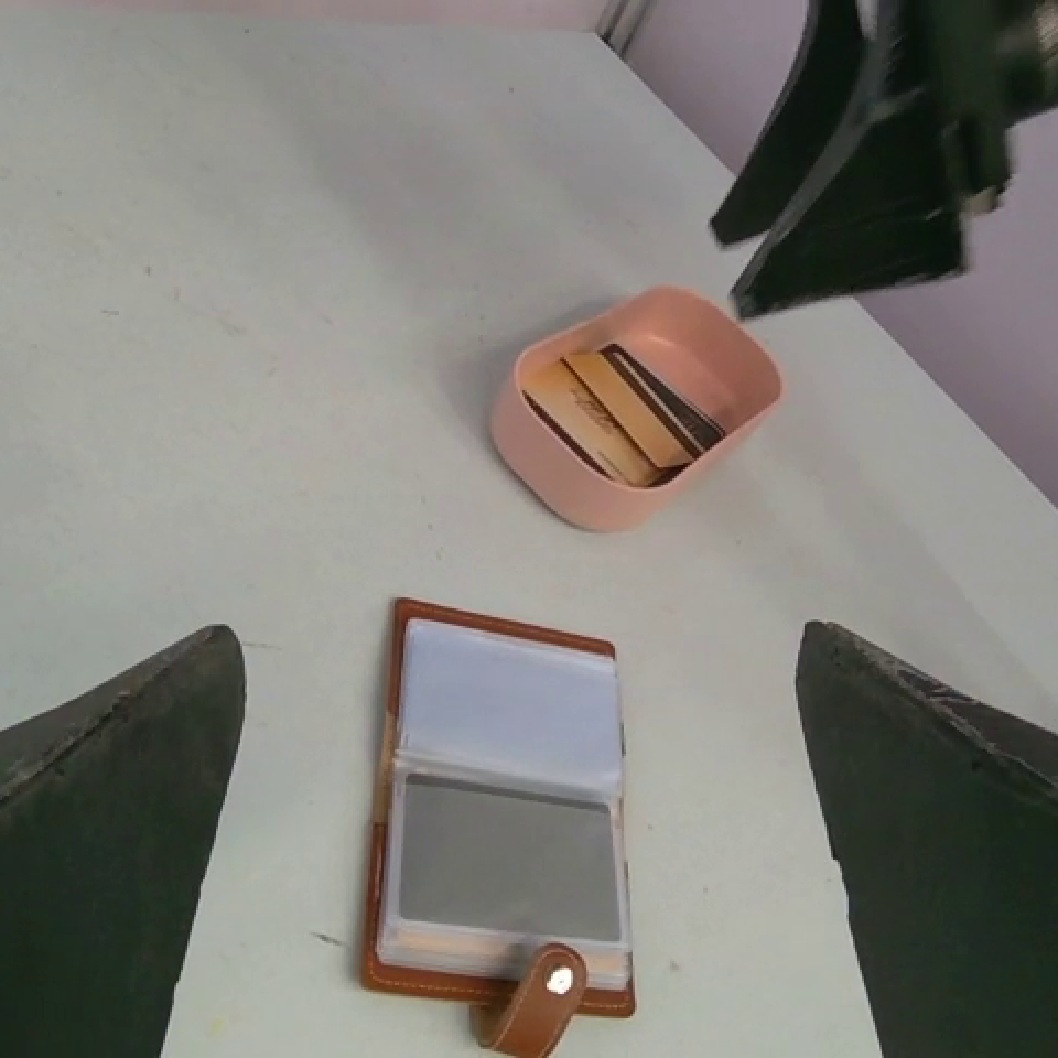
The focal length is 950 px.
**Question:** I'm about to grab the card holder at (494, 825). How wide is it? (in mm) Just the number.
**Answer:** 98

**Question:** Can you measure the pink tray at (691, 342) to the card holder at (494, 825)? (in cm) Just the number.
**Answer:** 34.7

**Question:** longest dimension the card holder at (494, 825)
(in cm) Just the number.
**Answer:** 15.1

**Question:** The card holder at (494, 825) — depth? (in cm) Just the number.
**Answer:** 35.3

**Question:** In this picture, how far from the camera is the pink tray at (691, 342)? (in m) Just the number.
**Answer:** 0.589

